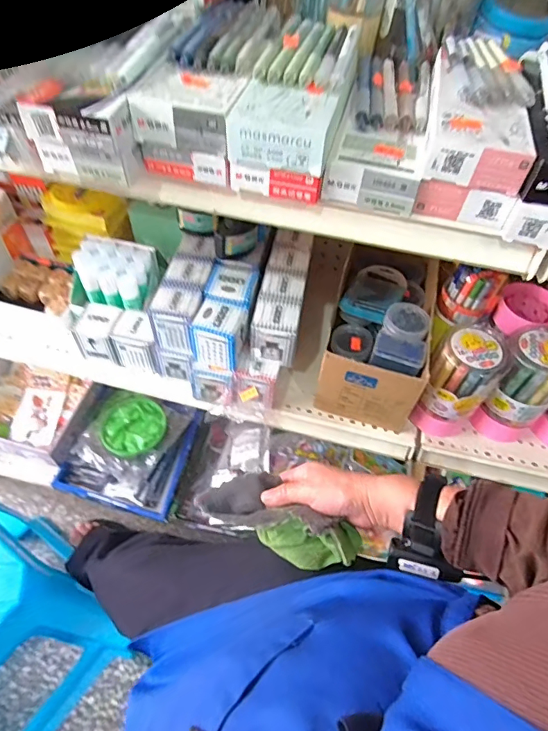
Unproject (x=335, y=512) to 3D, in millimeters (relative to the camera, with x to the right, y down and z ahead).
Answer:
(61, 146, 451)

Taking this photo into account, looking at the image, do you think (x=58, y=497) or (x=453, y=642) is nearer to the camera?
(x=453, y=642)

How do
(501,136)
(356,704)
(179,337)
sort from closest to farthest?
(356,704), (501,136), (179,337)

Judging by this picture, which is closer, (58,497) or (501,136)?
(501,136)

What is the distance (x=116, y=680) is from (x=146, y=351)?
0.733 meters

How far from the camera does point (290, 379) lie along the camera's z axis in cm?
64.7

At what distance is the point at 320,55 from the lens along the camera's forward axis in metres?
0.367

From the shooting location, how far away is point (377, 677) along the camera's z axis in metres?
0.286

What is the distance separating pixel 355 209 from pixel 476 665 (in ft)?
0.988

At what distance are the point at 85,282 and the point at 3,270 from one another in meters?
0.189

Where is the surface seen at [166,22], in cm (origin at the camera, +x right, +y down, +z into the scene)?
(-9.3, -29.6, 39.1)

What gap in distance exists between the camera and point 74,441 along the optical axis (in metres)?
1.009

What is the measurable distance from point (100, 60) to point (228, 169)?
0.407 feet

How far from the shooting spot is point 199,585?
527mm

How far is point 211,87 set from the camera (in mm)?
344

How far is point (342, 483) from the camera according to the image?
449 mm

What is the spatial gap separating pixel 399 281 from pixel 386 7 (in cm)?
34.3

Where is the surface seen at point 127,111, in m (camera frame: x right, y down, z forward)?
(-0.107, -0.185, 0.329)

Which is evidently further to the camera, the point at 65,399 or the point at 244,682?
the point at 65,399

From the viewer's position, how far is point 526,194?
12.29 inches

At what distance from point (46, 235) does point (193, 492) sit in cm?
57.2

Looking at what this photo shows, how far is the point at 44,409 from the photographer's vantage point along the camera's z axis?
3.423ft

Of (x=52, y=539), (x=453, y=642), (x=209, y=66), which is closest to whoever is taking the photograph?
(x=453, y=642)
